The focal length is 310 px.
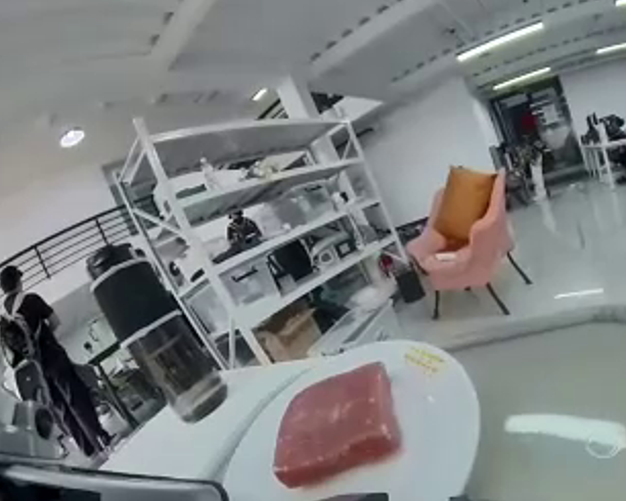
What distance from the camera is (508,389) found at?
14.8 cm

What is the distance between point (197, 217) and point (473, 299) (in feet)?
6.89

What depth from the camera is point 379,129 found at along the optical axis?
603.4cm

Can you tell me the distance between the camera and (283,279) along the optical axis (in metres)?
2.34

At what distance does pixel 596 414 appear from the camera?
3.67 inches

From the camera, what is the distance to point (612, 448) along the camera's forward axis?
2.81 inches

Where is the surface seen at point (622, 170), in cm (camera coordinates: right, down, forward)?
(471.8, -173.2, 352.9)

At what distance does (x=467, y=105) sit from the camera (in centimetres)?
496.4

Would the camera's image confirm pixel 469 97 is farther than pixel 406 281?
Yes

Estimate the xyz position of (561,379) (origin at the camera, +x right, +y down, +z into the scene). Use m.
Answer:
(0.142, 0.069, 0.129)

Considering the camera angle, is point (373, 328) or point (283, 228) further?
point (283, 228)

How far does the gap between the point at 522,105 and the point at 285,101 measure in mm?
4179

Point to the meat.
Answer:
(338, 424)

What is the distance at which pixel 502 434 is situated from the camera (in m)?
0.12

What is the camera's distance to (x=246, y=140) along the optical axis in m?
2.62

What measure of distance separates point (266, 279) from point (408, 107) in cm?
486.5

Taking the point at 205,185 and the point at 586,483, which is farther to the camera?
the point at 205,185

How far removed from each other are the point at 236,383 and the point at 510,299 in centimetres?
197.3
